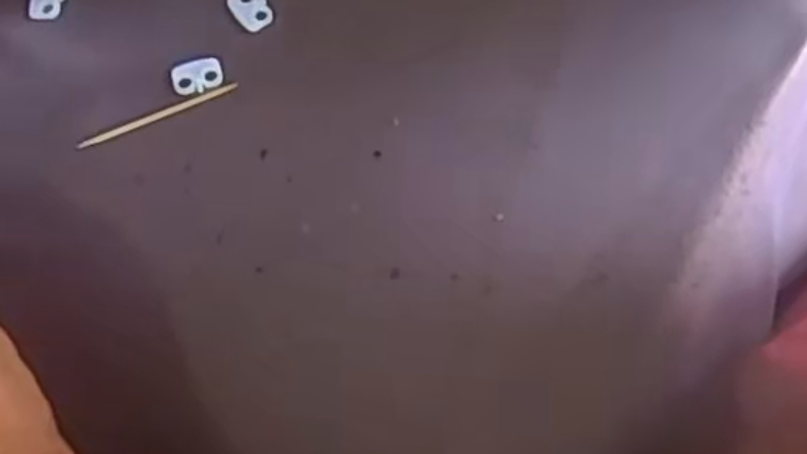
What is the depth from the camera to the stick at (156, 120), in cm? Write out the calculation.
Opposite edges: (79, 146), (235, 87)
Real size across the line of sight ≈ 6.2 cm
Size in pixels = √((235 − 79)² + (146 − 87)²) = 167 px
Focal length ≈ 980 px
Distance from the camera = focal length × real size ÷ size in pixels = 980 × 6.2 ÷ 167 = 36.4 cm
